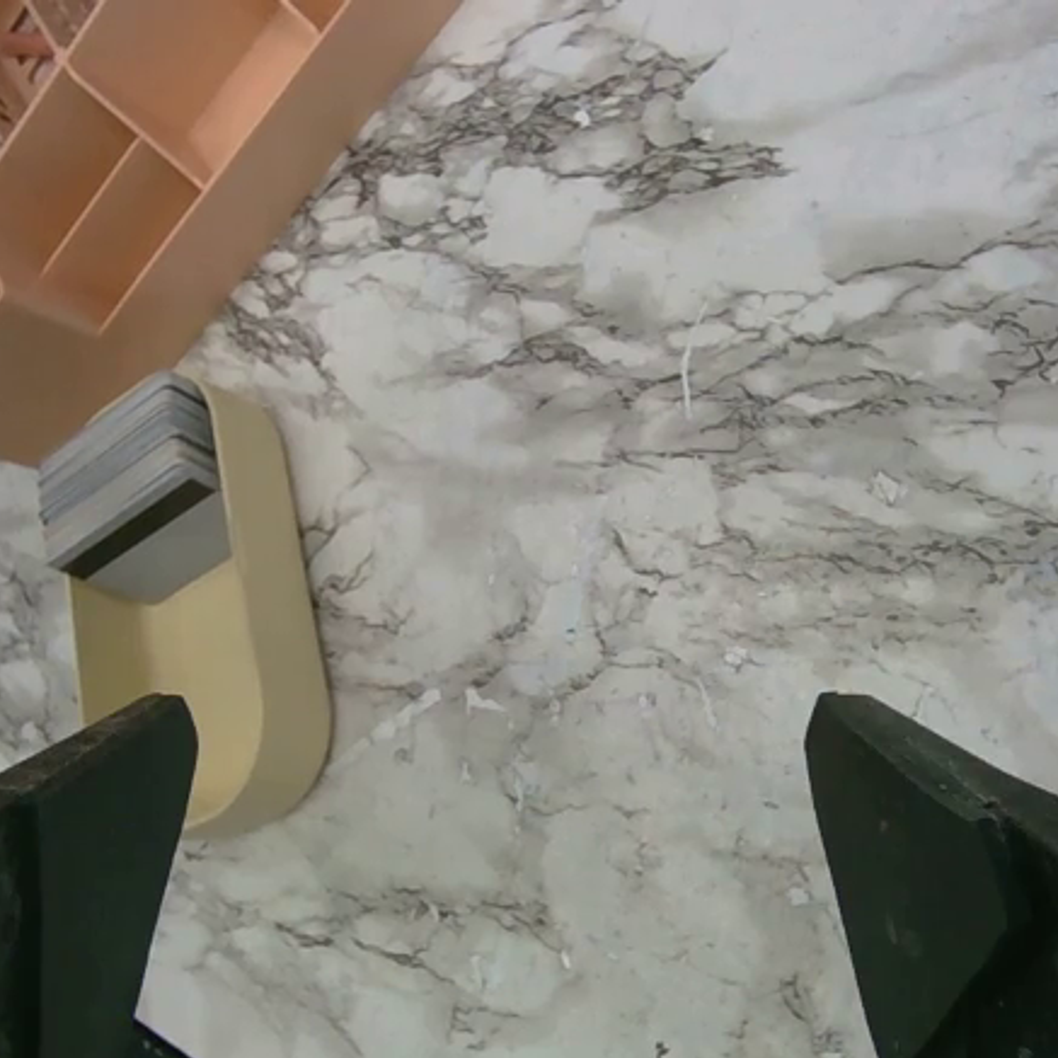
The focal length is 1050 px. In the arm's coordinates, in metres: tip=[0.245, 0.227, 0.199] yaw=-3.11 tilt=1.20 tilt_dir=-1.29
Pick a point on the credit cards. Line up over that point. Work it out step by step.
Credit cards: pixel (134, 485)
Where the gripper would land: (865, 784)
Offset right in the picture ≈ -0.256 m
Offset up in the picture ≈ 0.123 m
Picture right, in the arm's axes = (cos(yaw), sin(yaw)) = (cos(-3.11), sin(-3.11)) = (-1.000, -0.032)
Picture up, in the arm's axes = (-sin(yaw), cos(yaw)) = (0.032, -1.000)
Move = offset right * picture right + offset up * picture up = -0.256 * (-1.000, -0.032) + 0.123 * (0.032, -1.000) = (0.260, -0.115) m
Goal = tip + move = (0.245, 0.227) + (0.260, -0.115) = (0.505, 0.112) m
Distance to move = sqrt(0.260^2 + (-0.115)^2) = 0.284 m
Lined up to begin with (within 0.02 m)? 0.284 >= 0.02, so no
